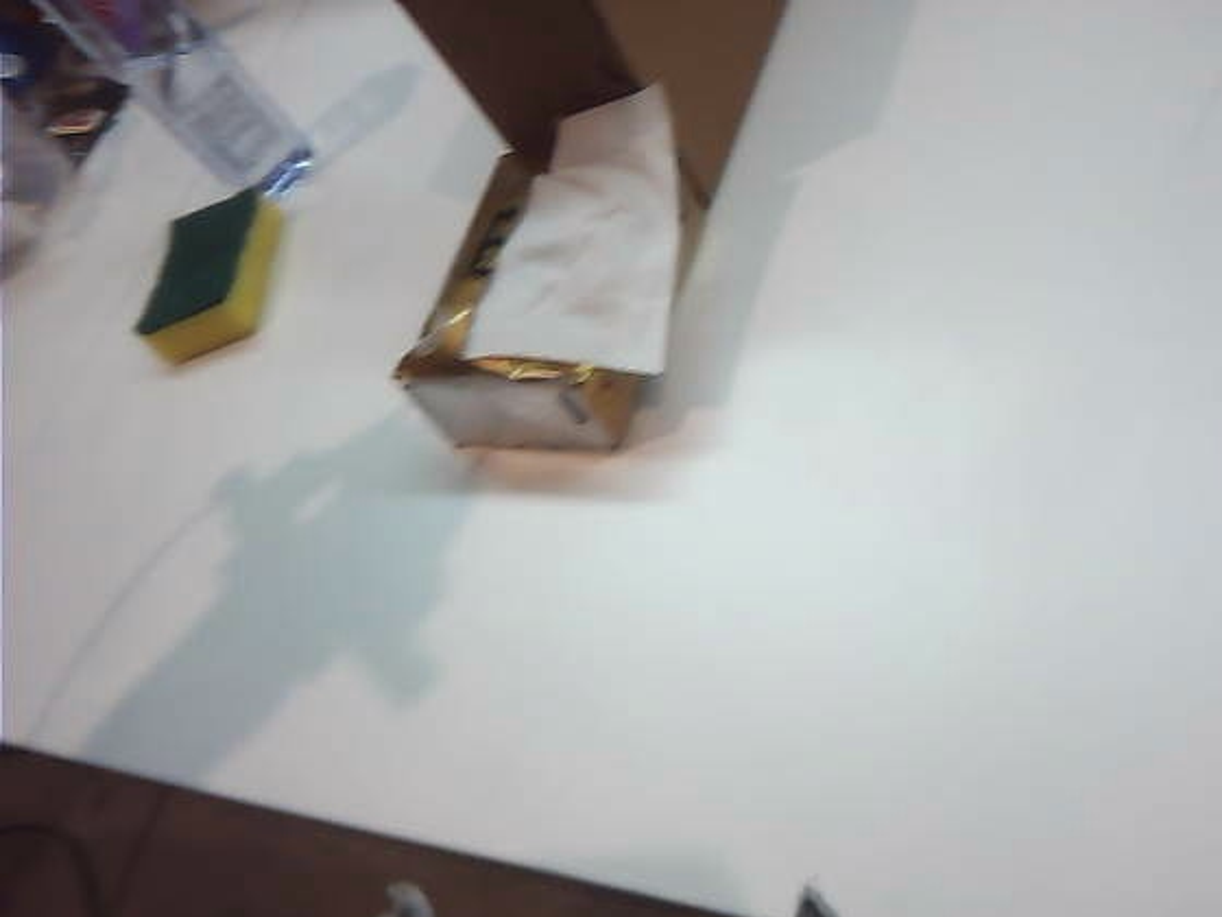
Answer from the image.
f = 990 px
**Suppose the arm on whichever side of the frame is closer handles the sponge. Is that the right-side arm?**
no

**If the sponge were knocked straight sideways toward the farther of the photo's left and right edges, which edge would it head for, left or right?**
right

